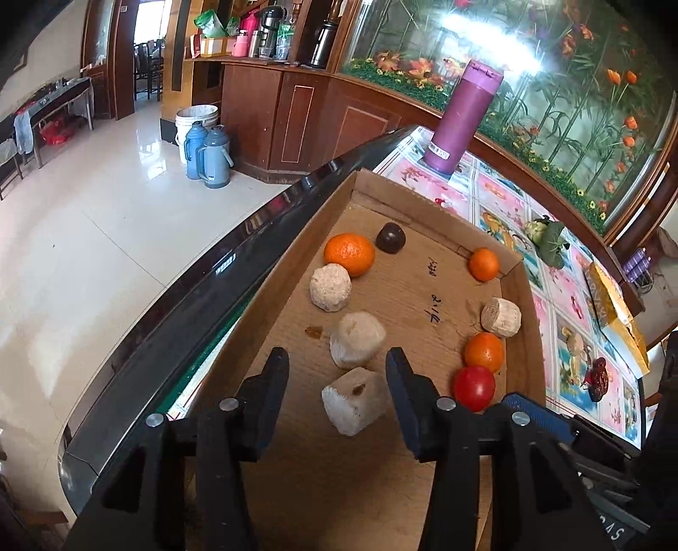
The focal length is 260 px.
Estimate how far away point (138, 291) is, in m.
0.860
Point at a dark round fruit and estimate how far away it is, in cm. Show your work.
Location: (389, 242)
Edges: (380, 230), (402, 247)
Size in pixels = sqrt((402 - 380)**2 + (247 - 230)**2) = 28 px
Actual size ~ 2.4 cm
Distance = focal length * actual size / size in pixels = 260 * 2.4 / 28 = 22.3 cm
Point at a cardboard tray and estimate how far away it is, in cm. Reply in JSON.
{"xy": [321, 488], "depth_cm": 10.6}
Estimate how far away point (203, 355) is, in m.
0.138
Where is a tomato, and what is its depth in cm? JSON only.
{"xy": [474, 381], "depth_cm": 14.1}
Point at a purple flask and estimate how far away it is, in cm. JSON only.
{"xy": [469, 102], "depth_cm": 29.2}
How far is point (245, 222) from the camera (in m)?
0.214
